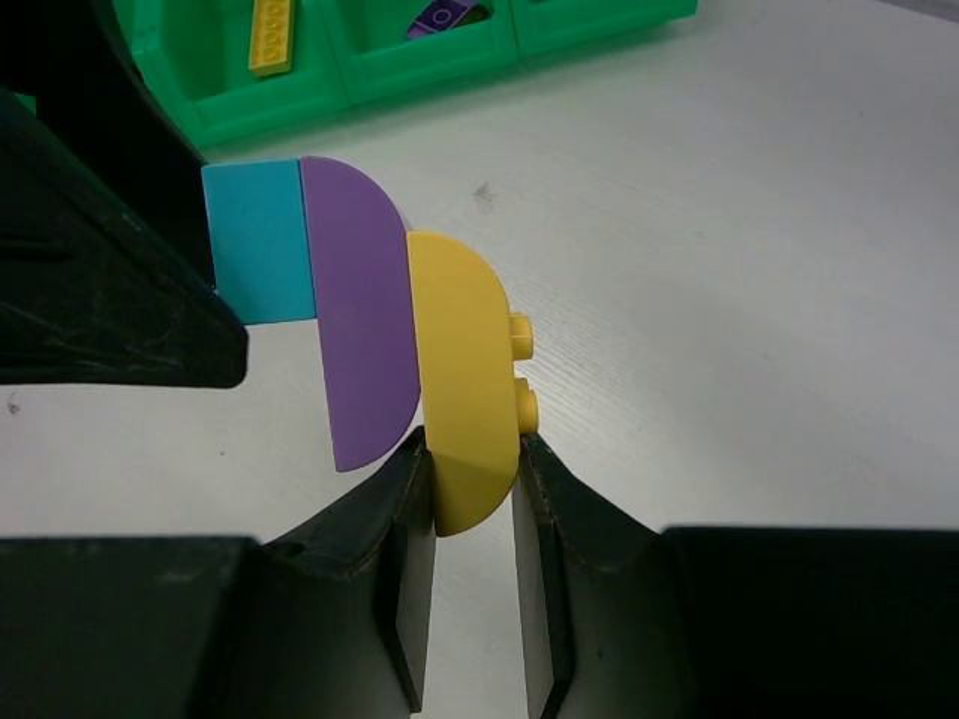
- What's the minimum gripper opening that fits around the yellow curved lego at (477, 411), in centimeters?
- 1.9 cm.
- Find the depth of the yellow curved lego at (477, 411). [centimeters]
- 12.1 cm.
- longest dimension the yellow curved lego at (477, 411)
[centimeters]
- 5.6 cm.
